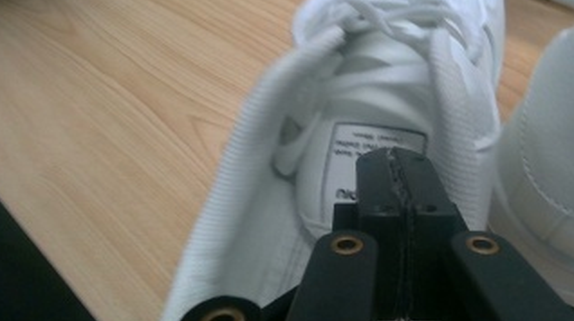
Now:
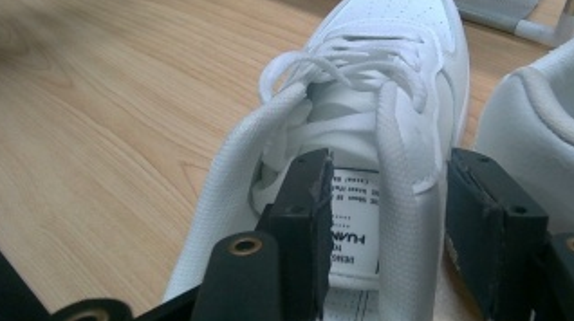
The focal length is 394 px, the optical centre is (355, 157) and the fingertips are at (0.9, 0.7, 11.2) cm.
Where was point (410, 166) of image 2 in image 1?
[473, 119]
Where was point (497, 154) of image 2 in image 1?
[556, 114]
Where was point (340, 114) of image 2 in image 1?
[375, 66]
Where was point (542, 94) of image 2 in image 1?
out of view
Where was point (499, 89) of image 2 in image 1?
[561, 43]
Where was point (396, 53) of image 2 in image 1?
[439, 1]
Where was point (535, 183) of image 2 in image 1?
out of view
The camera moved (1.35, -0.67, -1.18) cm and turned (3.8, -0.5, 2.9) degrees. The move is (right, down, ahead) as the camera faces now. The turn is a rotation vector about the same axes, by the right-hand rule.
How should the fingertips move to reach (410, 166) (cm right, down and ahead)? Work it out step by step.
Same point in image 1: (473, 119)
Lens distortion: small
Without the rotation = (473, 119) rotated by (-3.8, 0.5, -2.9) degrees = (475, 139)
Disparity in x = 475 - 410 = 65 px
Pixels from centre = 475 - 355 = 120 px
Depth = (focal length * move right - pixels from centre * move ahead) / disparity = (394 * 1.35 - 120 * (-1.18)) / 65 = (531.9 - (-141.6)) / 65 = 673.5 / 65 = 10.4 cm
Right of the camera = (x - centre x) * depth / focal length = (410 - 355) * 10.4 / 394 = 1.5 cm
Down from the camera = (y - centre y) * depth / focal length = (166 - 157) * 10.4 / 394 = 0.2 cm
Offset = (right, down, depth) - fingertips = (1.5, 0.2, 10.4) - (0.9, 0.7, 11.2) = (0.6, -0.5, -0.8) cm
Between the fingers? yes
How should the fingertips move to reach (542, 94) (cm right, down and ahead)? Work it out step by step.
Same point in image 1: out of view, so can't triangulate
Estimated depth ≈ 10.9 cm
Right of the camera = (x - centre x) * depth / focal length = (542 - 355) * 10.9 / 394 = 5.2 cm
Down from the camera = (y - centre y) * depth / focal length = (94 - 157) * 10.9 / 394 = -1.7 cm
Offset = (right, down, depth) - fingertips = (5.2, -1.7, 10.9) - (0.9, 0.7, 11.2) = (4.3, -2.4, -0.3) cm
Between the fingers? no
